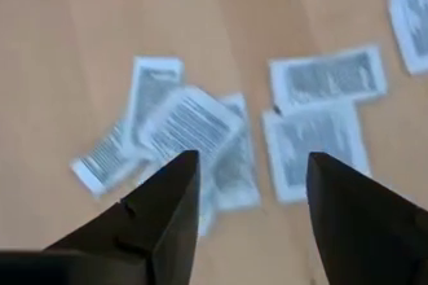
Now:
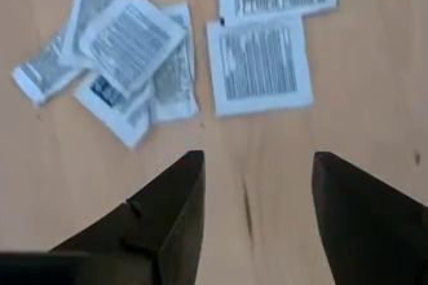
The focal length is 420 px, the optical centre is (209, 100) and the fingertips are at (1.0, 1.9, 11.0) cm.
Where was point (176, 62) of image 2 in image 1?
[236, 152]
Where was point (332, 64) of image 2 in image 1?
[389, 149]
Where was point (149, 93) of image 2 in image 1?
[211, 183]
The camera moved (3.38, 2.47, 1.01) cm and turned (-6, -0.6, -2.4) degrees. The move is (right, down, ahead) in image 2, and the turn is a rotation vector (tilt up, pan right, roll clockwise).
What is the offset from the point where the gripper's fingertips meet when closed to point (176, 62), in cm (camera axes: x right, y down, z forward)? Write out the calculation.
In image 1: (236, 152)
Lens distortion: small
Without the rotation = (236, 152) rotated by (6, 0.6, 2.4) degrees = (239, 109)
Parallax in x = 239 - 176 = 63 px
Pixels from centre = 239 - 209 = 30 px
Depth = (focal length * move right - pixels from centre * move ahead) / parallax = (420 * 3.38 - 30 * 1.01) / 63 = (1419.6 - 30.3) / 63 = 1389.3 / 63 = 22.1 cm
Right of the camera = (x - centre x) * depth / focal length = (176 - 209) * 22.1 / 420 = -1.7 cm
Down from the camera = (y - centre y) * depth / focal length = (62 - 100) * 22.1 / 420 = -2.0 cm
Offset = (right, down, depth) - fingertips = (-1.7, -2.0, 22.1) - (1.0, 1.9, 11.0) = (-2.7, -3.9, 11.1) cm
Would closing now pinch that exact spot? no
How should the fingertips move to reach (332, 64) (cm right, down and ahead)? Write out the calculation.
In image 1: (389, 149)
Lens distortion: small
Without the rotation = (389, 149) rotated by (6, 0.6, 2.4) degrees = (392, 112)
Parallax in x = 392 - 332 = 60 px
Pixels from centre = 392 - 209 = 183 px
Depth = (focal length * move right - pixels from centre * move ahead) / parallax = (420 * 3.38 - 183 * 1.01) / 60 = (1419.6 - 184.83) / 60 = 1234.77 / 60 = 20.6 cm
Right of the camera = (x - centre x) * depth / focal length = (332 - 209) * 20.6 / 420 = 6.0 cm
Down from the camera = (y - centre y) * depth / focal length = (64 - 100) * 20.6 / 420 = -1.8 cm
Offset = (right, down, depth) - fingertips = (6.0, -1.8, 20.6) - (1.0, 1.9, 11.0) = (5.0, -3.7, 9.6) cm
Would closing now pinch that exact spot? no
